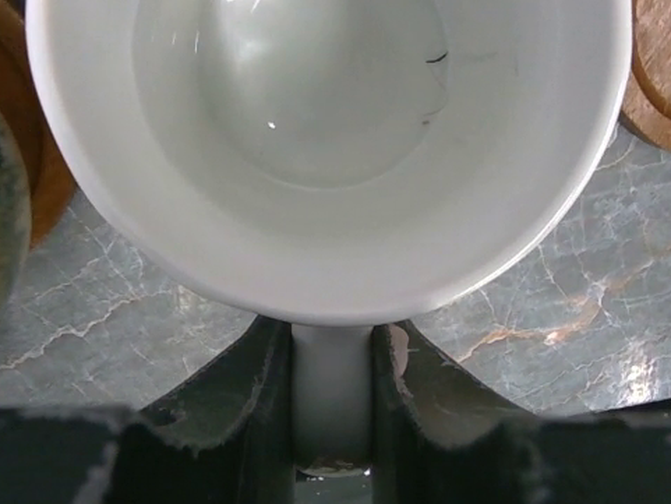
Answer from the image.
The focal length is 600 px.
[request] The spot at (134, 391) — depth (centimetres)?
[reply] roughly 23.9 cm
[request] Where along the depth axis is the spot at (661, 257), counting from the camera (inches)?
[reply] roughly 9.6 in
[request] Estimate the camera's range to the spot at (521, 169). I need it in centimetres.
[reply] roughly 10.9 cm
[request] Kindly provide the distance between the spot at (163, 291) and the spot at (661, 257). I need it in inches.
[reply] roughly 7.8 in
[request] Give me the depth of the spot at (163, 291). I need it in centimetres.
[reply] roughly 22.4 cm
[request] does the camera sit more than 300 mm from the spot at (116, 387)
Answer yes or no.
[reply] no
